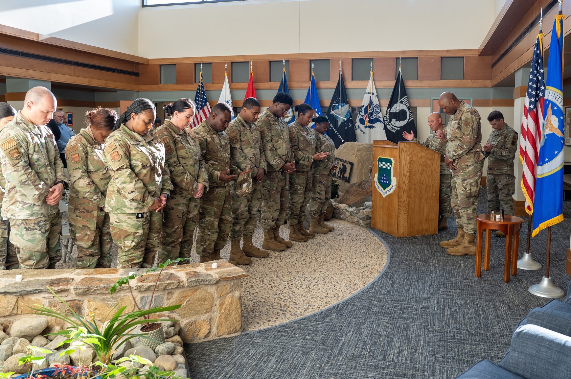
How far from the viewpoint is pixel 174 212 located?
3.74m

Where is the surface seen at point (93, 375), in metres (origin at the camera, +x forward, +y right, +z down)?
(1.91, -0.77, 0.75)

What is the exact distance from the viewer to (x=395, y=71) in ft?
34.6

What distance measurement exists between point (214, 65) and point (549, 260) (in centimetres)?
940

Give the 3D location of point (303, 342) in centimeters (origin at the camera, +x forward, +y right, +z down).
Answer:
(291, 11, 94)

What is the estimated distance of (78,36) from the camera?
1008 cm

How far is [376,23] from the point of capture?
10574mm

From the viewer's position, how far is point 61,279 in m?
2.74

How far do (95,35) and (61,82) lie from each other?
1525 millimetres

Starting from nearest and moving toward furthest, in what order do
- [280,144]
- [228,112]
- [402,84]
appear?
1. [228,112]
2. [280,144]
3. [402,84]

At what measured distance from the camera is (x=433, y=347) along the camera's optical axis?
2.81m

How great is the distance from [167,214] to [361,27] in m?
8.36

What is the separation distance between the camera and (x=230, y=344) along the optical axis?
2878mm

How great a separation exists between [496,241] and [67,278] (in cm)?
475

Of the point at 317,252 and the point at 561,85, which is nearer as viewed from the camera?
the point at 561,85

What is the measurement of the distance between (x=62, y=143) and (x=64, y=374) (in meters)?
5.01

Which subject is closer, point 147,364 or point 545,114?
point 147,364

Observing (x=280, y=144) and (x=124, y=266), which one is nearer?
(x=124, y=266)

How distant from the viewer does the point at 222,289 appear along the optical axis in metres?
2.93

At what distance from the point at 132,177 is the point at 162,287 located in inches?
31.0

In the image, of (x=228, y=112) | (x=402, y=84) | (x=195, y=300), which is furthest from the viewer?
(x=402, y=84)

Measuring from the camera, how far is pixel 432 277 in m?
4.24

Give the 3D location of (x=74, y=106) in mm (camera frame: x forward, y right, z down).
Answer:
(12074, -5442, -2125)
